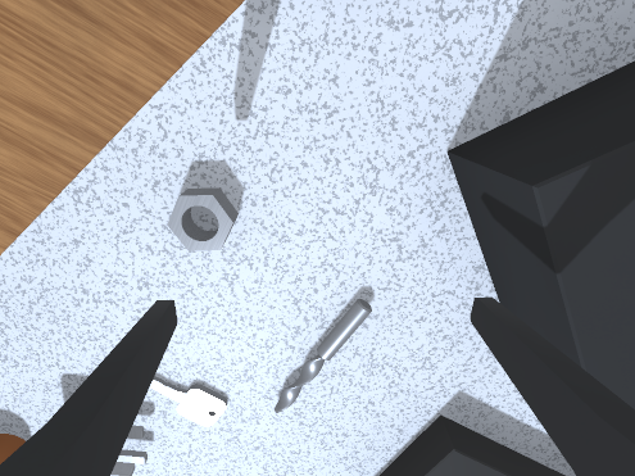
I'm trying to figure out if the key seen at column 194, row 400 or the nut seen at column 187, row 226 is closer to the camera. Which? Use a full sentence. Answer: Between the key seen at column 194, row 400 and the nut seen at column 187, row 226, the lens is nearest to the nut.
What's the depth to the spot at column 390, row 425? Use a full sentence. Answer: The depth of the spot at column 390, row 425 is 22.0 centimeters.
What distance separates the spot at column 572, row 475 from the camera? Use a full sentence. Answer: From the viewpoint of this photo, the spot at column 572, row 475 is 23.8 centimeters away.
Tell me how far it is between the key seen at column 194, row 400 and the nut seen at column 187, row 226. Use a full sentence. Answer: distance from the key seen at column 194, row 400 to the nut seen at column 187, row 226 is roughly 11.1 centimeters
